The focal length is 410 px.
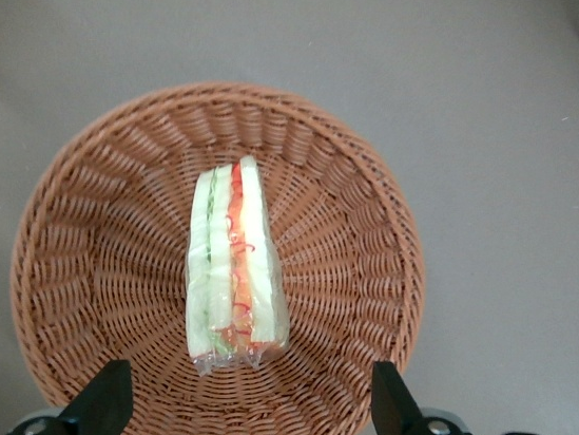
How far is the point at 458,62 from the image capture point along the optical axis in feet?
1.173

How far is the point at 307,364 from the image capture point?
0.335 meters

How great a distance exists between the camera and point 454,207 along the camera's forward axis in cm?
36.0

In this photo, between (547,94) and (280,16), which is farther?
(547,94)

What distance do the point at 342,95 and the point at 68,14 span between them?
0.229 m

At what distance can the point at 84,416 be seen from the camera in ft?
0.361

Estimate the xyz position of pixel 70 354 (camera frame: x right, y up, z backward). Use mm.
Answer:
(-165, -102, -299)

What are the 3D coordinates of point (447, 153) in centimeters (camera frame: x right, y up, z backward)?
(13.7, 5.5, -35.9)

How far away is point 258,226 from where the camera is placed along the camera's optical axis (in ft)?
0.856

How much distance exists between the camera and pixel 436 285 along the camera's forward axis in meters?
0.361

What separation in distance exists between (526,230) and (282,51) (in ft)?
0.873

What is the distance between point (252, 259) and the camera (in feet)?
0.798

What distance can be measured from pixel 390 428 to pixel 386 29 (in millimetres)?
326

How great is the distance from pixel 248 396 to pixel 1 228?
9.57 inches

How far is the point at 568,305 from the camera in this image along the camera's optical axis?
1.221ft

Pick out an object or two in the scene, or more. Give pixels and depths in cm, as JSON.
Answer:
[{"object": "basket", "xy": [83, 243], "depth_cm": 31.6}, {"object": "sandwich", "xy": [232, 264], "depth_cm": 24.0}]

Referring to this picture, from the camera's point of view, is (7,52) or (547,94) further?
(547,94)

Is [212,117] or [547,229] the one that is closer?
[212,117]
